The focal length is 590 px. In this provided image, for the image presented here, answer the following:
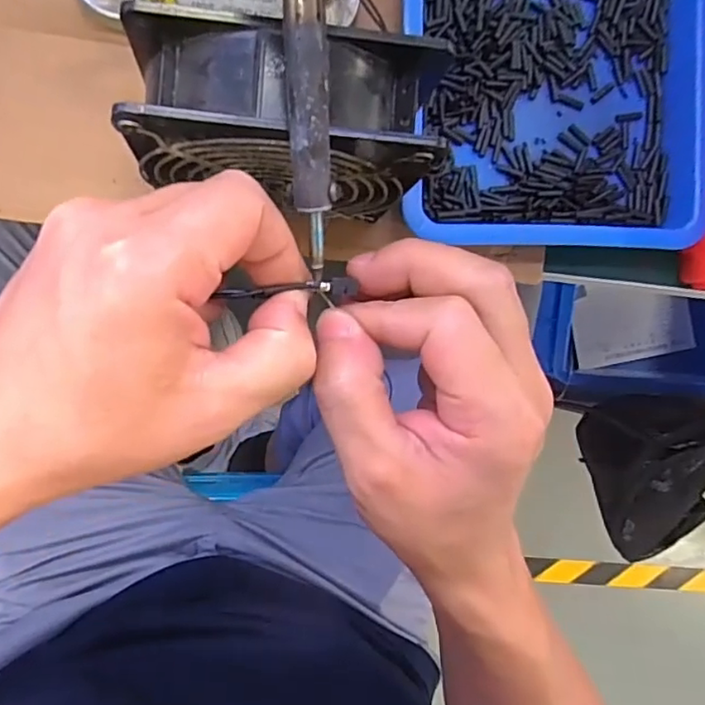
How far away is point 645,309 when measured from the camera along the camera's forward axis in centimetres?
105.8

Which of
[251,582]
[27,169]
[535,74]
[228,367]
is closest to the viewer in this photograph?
[228,367]

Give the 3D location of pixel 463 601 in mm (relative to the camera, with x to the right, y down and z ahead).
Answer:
(45, 102, 245)

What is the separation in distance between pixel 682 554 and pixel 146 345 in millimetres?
1457

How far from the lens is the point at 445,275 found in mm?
208

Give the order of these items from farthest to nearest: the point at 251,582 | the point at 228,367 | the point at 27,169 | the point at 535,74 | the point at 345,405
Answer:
the point at 251,582
the point at 535,74
the point at 27,169
the point at 345,405
the point at 228,367

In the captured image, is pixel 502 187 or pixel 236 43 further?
pixel 502 187

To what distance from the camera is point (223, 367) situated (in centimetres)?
18.2

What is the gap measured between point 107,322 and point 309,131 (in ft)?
0.291

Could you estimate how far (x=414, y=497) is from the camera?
0.211m

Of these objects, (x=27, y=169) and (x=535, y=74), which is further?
(x=535, y=74)

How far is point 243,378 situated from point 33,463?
0.217ft

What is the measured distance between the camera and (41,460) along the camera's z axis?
164mm

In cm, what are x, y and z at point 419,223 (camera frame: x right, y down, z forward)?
(3.3, -6.7, 30.6)

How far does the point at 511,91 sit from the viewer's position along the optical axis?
1.086ft

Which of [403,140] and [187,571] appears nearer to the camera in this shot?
[403,140]

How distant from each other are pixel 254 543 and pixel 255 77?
369mm

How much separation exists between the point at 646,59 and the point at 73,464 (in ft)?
1.203

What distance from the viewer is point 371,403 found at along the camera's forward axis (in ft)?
0.680

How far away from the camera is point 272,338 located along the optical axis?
0.630 feet

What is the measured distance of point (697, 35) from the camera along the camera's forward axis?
33.2 centimetres

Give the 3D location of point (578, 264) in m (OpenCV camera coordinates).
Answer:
(0.143, -0.057, 0.387)

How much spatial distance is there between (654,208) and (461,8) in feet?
0.512
